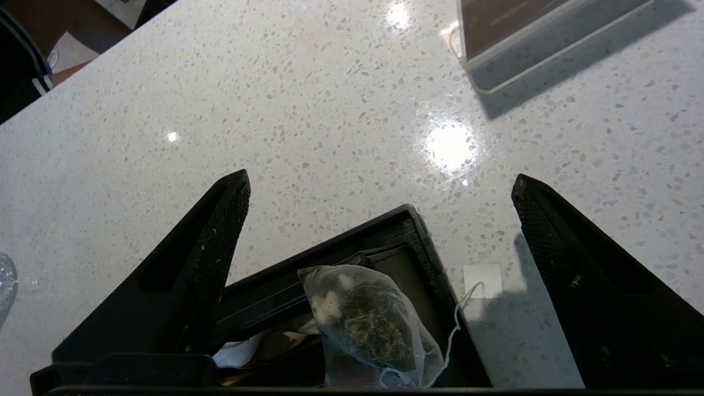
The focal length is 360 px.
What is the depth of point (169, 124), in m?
0.280
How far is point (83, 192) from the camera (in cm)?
31.3
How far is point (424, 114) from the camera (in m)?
0.215
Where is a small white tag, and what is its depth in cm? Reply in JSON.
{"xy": [480, 273], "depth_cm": 20.3}
